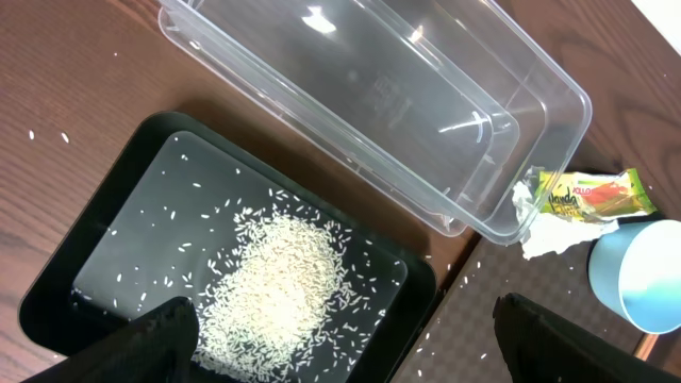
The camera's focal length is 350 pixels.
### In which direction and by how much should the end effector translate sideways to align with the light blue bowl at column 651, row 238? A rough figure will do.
right: 34 cm

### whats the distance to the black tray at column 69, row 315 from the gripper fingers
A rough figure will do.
28 cm

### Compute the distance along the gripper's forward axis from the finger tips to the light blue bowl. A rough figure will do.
25 cm

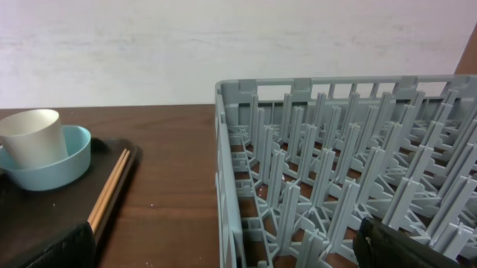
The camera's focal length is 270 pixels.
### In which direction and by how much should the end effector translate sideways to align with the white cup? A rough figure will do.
left: 23 cm

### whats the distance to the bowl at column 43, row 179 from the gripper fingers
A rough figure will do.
34 cm

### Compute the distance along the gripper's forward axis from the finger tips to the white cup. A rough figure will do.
23 cm

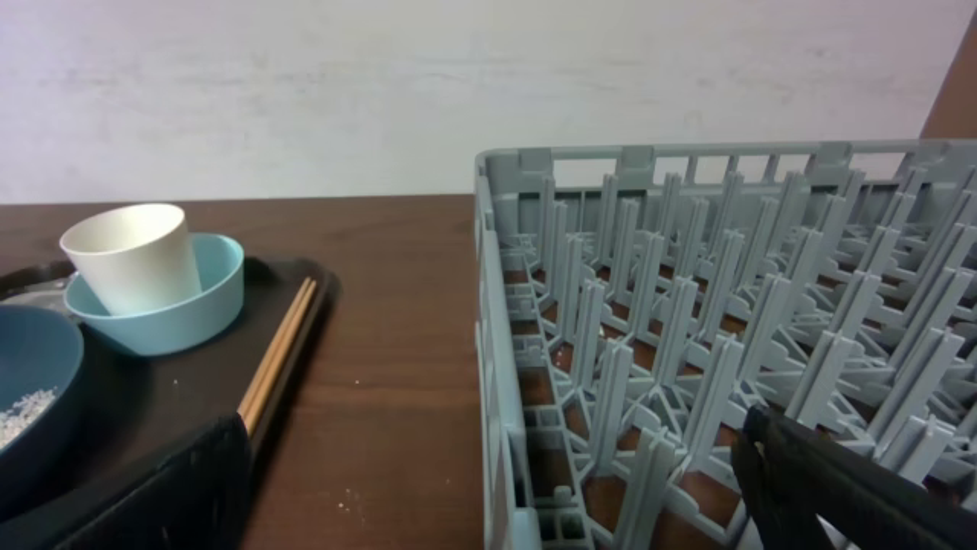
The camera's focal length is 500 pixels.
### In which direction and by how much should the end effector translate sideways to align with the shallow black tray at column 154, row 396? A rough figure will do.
left: 22 cm

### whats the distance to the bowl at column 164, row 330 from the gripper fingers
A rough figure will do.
33 cm

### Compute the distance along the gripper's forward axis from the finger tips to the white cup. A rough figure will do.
23 cm

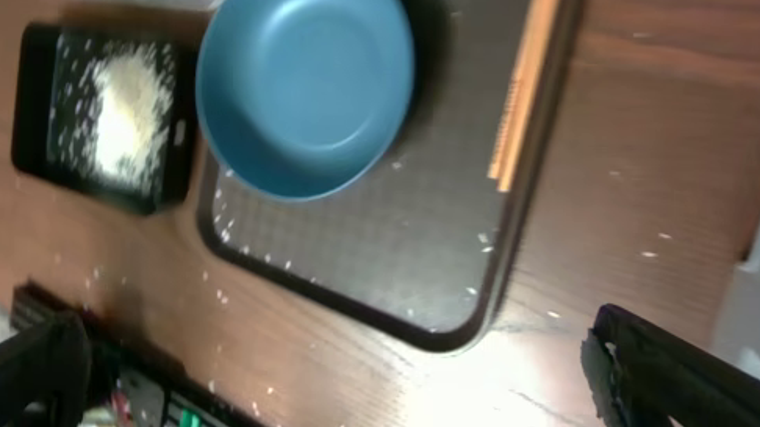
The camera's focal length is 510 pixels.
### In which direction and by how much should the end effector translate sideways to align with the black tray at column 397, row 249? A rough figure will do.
right: 6 cm

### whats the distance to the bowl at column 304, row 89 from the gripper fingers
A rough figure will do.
38 cm

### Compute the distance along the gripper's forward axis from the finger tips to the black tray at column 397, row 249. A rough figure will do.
28 cm

